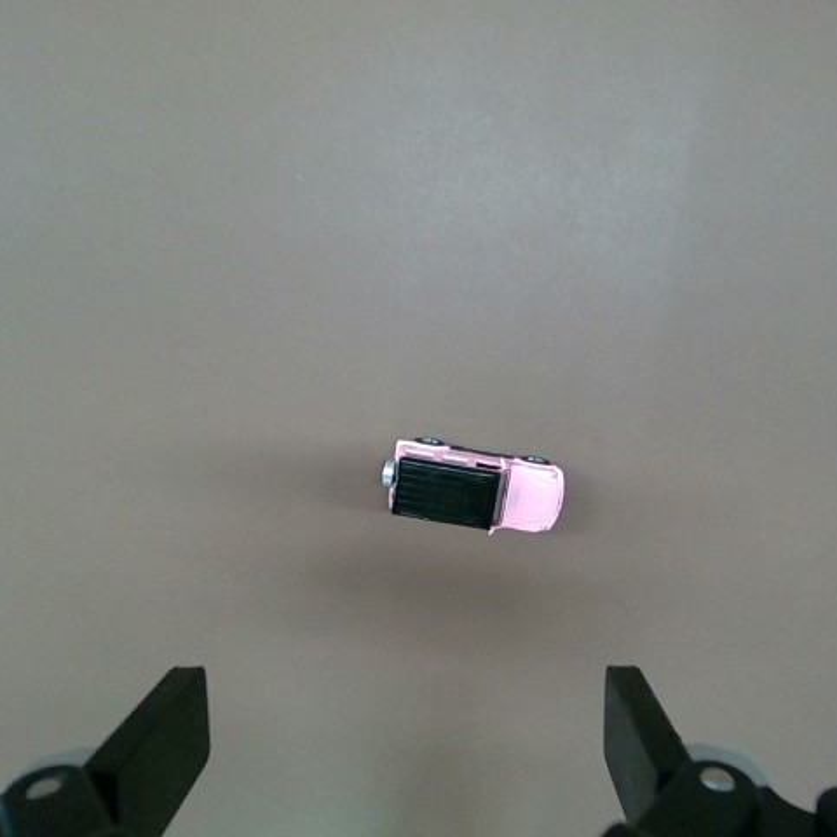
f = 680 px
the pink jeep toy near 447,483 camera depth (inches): 18.3
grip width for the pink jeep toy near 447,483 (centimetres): 5.5
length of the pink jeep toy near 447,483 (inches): 5.1
